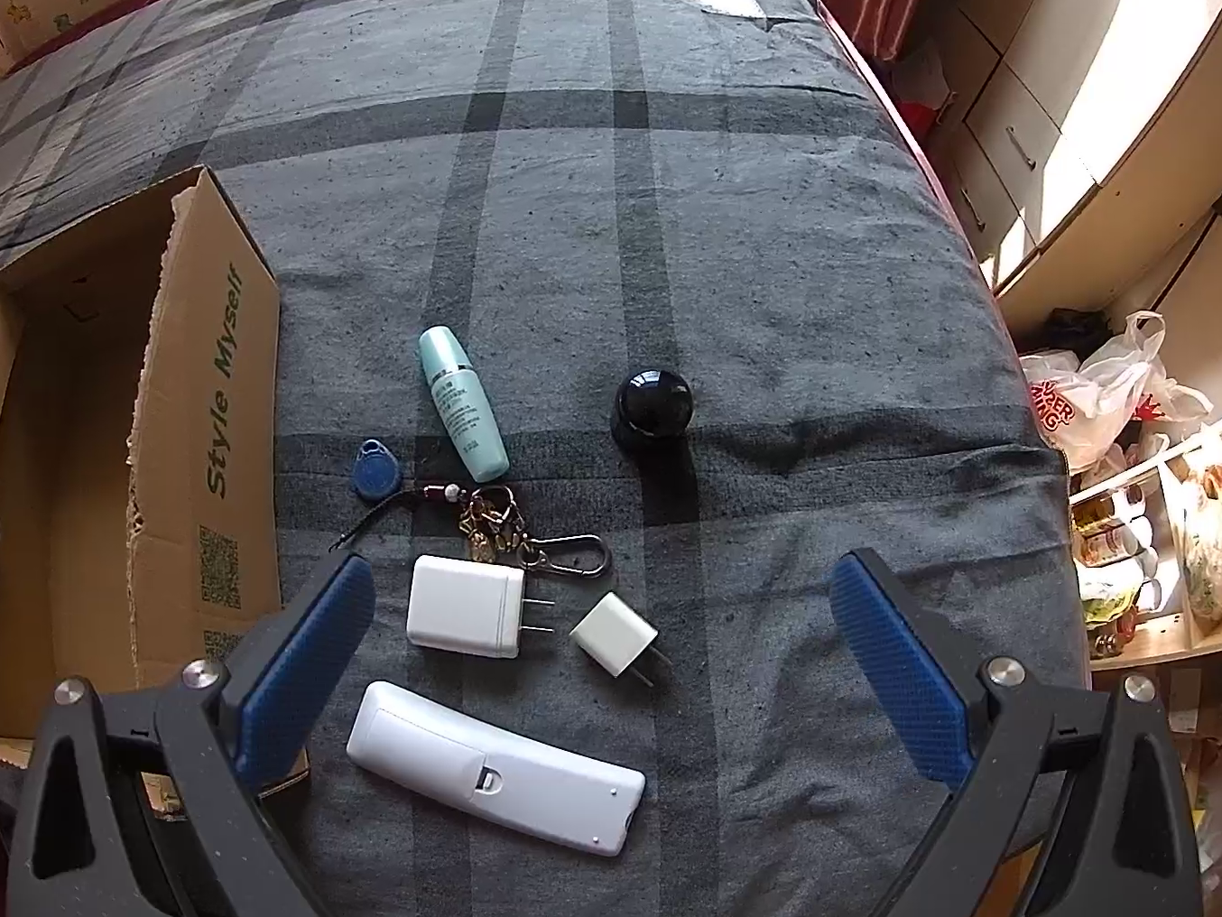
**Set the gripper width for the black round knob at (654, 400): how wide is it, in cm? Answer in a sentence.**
A gripper closing on the black round knob at (654, 400) needs an opening of about 3.8 centimeters.

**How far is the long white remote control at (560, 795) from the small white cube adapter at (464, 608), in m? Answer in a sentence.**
A straight line from the long white remote control at (560, 795) to the small white cube adapter at (464, 608) would be 0.095 meters long.

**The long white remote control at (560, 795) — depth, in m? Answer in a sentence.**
The z-distance from the camera to the long white remote control at (560, 795) is 0.194 meters.

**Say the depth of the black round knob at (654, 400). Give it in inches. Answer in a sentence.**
The range from the camera to the black round knob at (654, 400) is 10.1 inches.

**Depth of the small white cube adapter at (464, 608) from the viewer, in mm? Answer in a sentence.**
The camera sees the small white cube adapter at (464, 608) at a depth of 224 millimeters.

